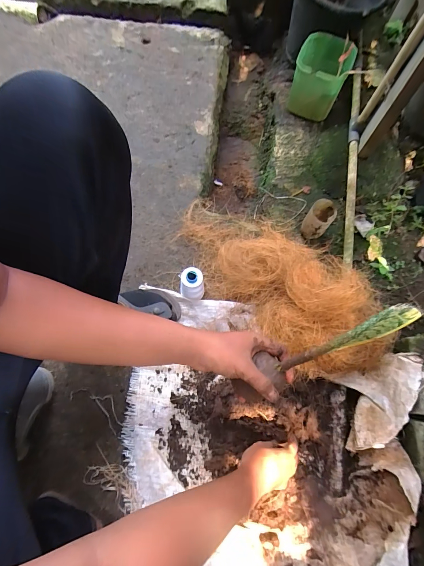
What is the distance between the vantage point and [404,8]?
92.9cm

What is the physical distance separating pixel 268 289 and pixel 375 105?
54.9cm

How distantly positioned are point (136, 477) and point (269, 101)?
1.154 m

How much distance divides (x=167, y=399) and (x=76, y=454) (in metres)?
0.225

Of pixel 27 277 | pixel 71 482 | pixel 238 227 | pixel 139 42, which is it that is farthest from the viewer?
pixel 139 42

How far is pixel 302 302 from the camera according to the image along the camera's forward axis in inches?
22.24

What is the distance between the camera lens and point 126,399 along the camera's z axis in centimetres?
61.4

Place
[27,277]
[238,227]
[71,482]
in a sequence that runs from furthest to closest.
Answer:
[238,227]
[71,482]
[27,277]

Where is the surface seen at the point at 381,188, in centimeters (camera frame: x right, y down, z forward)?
(46.7, -25.2, 83.5)

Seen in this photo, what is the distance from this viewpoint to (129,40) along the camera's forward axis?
1.018 metres

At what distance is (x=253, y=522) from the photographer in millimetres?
549

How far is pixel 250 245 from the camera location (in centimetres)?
66.9

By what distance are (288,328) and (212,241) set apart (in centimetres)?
30.4

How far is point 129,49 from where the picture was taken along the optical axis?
1033mm

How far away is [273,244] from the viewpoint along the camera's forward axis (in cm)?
66.2

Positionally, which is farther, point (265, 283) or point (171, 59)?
point (171, 59)

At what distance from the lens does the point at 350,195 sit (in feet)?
2.588

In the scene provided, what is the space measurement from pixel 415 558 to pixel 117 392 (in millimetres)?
705

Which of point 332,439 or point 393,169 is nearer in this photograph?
point 332,439

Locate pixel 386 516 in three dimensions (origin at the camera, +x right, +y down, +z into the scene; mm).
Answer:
(363, 491, 563)

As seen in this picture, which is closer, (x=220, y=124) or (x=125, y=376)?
(x=125, y=376)

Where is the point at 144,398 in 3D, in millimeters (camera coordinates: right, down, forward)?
(-153, 264, 624)

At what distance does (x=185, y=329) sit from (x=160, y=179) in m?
0.604
